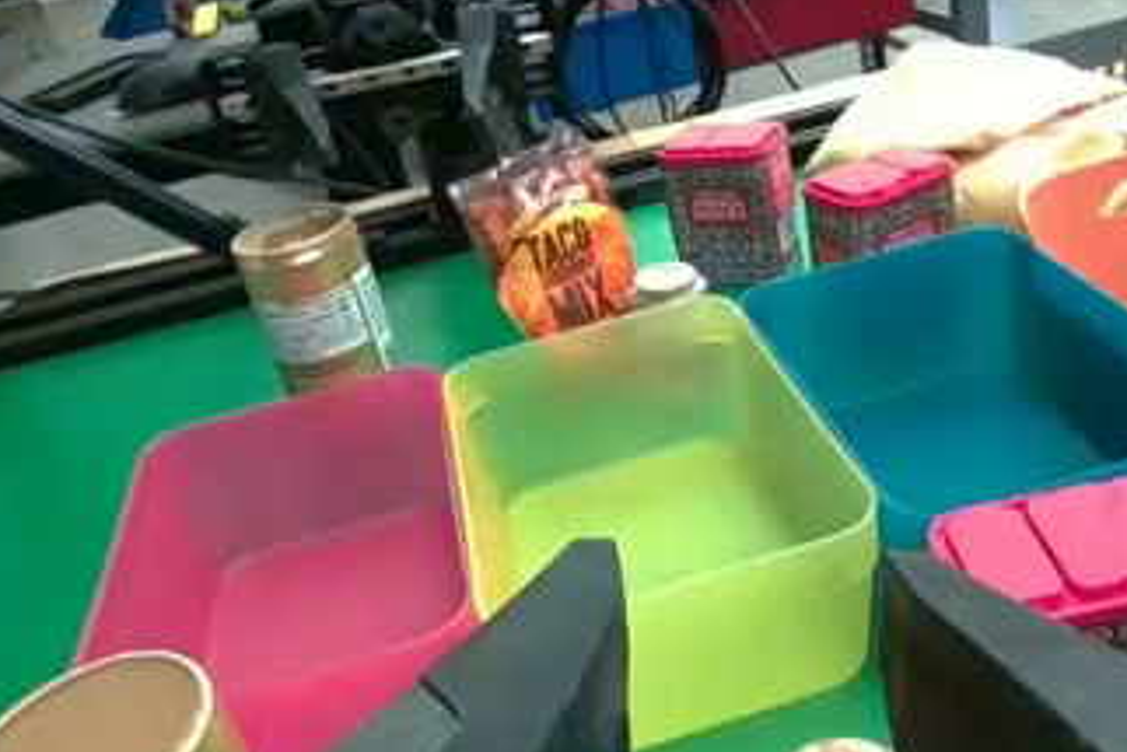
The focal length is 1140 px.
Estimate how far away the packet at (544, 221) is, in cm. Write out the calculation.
True size ≈ 8.0 cm
Opposite edges: (513, 160), (593, 319)
Size in pixels = √((593 - 513)² + (319 - 160)²) = 178 px
Distance from the camera = focal length · true size / size in pixels = 1140 · 8.0 / 178 = 51.2 cm
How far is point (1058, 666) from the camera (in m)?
0.077
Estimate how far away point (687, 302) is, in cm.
46.8
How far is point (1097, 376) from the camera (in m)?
0.431
